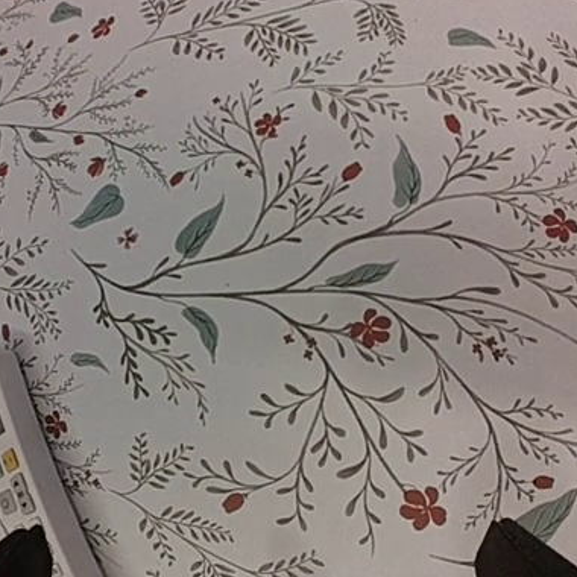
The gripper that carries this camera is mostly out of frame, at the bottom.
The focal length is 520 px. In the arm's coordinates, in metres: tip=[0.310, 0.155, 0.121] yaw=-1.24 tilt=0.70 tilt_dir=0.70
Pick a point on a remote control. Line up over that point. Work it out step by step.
Remote control: at (29, 489)
Spot straight below the gripper: (342, 480)
Gap right in the image ≈ -0.146 m
Gap up in the image ≈ -0.011 m
Image right, in the arm's axes = (cos(yaw), sin(yaw)) = (cos(-1.24), sin(-1.24)) = (0.325, -0.946)
Image up, in the arm's axes = (-sin(yaw), cos(yaw)) = (0.946, 0.325)
Move = gap right × image right + gap up × image up = -0.146 × (0.325, -0.946) + (-0.011) × (0.946, 0.325) = (-0.058, 0.135) m
New position = tip + move = (0.310, 0.155) + (-0.058, 0.135) = (0.252, 0.290) m
Length of the move = √((-0.058)² + 0.135²) = 0.147 m
Lined up before the move (within 0.02 m)? 0.147 ≥ 0.02, so no
